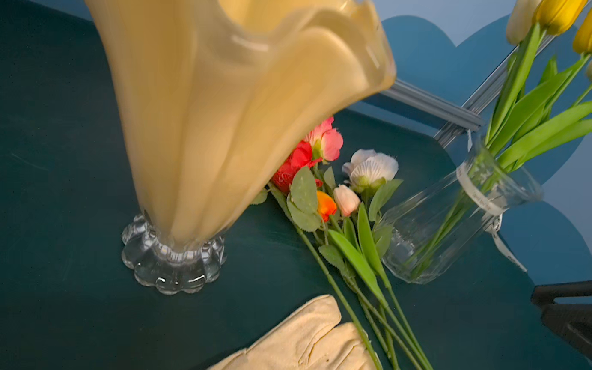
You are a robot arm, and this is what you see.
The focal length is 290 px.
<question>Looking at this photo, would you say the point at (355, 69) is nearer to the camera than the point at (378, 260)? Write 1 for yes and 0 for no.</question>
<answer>1</answer>
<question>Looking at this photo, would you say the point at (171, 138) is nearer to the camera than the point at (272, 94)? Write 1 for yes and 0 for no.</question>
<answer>0</answer>
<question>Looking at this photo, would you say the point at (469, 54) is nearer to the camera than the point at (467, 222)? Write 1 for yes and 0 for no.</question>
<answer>0</answer>
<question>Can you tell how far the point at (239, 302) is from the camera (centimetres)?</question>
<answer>26.1</answer>
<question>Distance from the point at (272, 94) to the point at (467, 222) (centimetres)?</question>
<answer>29.9</answer>
